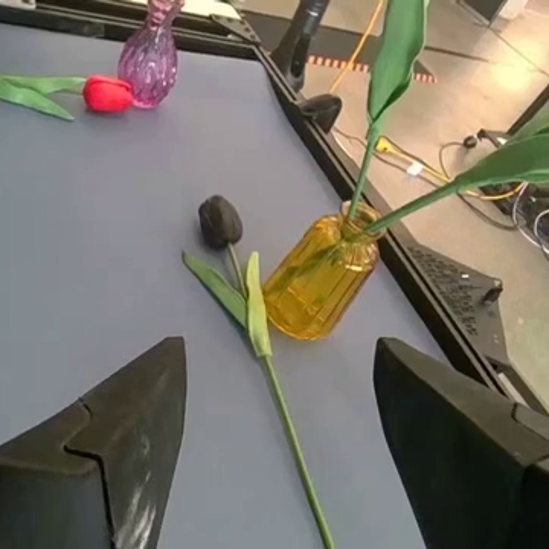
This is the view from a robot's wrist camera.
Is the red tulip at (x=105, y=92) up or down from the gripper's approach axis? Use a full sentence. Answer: For pointing at the red tulip at (x=105, y=92), the required vertical shift in the end effector's frame is up.
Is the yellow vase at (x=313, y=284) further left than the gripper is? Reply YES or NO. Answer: NO
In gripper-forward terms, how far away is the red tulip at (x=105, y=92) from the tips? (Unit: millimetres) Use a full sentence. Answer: Counting only the direction the gripper points, the red tulip at (x=105, y=92) is ahead of the jaw tips by 421 millimetres.
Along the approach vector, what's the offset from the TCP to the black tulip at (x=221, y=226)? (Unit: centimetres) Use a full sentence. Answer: For the fingertips to be even with the black tulip at (x=221, y=226), the arm must advance 30.7 centimetres.
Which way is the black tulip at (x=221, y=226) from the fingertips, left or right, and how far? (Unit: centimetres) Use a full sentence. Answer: To line the gripper up with the black tulip at (x=221, y=226), it needs to move 2.5 centimetres to the left.
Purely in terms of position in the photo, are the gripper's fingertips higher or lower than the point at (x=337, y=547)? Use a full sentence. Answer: In the photo, the gripper's fingertips appear higher than the point at (x=337, y=547).
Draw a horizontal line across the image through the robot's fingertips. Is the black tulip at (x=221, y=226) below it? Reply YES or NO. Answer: NO.
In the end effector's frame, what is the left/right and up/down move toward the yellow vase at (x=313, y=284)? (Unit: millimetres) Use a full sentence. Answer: The alignment correction needed for the yellow vase at (x=313, y=284) in the gripper's own frame is 46 millimetres to the right and 81 millimetres down.
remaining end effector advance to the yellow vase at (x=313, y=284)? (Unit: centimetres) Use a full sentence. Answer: The fingertips would draw level with the yellow vase at (x=313, y=284) after a forward move of 25.2 centimetres.
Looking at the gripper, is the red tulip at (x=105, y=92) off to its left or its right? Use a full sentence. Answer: Relative to the gripper, the red tulip at (x=105, y=92) is on the left.
